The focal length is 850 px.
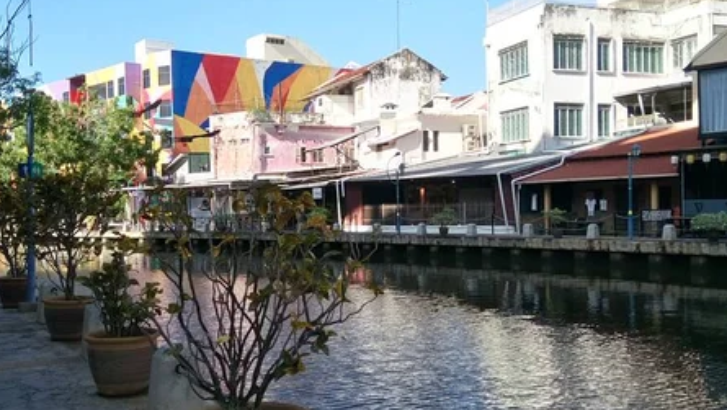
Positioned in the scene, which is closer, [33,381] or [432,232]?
[33,381]

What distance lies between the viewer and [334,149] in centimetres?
5194

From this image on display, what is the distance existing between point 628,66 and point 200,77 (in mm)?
34356

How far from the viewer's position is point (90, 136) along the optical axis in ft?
160

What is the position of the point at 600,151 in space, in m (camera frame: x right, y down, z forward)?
(8.91, -2.03, 32.41)

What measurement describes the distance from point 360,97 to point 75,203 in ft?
144

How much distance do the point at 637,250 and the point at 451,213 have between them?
1060 cm

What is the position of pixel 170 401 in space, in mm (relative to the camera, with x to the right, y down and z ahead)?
(-1320, 1343, 5733)

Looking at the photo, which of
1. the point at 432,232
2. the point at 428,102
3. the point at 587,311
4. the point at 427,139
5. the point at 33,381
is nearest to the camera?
the point at 33,381

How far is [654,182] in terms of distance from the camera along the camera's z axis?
32.9m

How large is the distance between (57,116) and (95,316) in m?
43.6

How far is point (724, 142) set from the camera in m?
29.1

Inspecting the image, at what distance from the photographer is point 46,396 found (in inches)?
278

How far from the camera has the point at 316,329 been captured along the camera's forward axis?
15.6 feet

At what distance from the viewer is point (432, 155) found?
44.7 m

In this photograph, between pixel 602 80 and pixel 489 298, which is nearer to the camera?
pixel 489 298

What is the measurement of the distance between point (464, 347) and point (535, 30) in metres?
27.6

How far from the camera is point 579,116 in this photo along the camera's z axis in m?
38.6

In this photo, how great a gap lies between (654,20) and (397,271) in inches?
735

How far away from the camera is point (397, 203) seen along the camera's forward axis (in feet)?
128

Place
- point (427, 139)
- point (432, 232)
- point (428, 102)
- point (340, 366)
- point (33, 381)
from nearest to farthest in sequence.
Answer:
point (33, 381), point (340, 366), point (432, 232), point (427, 139), point (428, 102)

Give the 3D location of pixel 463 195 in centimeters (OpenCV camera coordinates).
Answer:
(468, -46, 4014)

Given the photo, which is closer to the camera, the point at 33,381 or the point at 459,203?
the point at 33,381
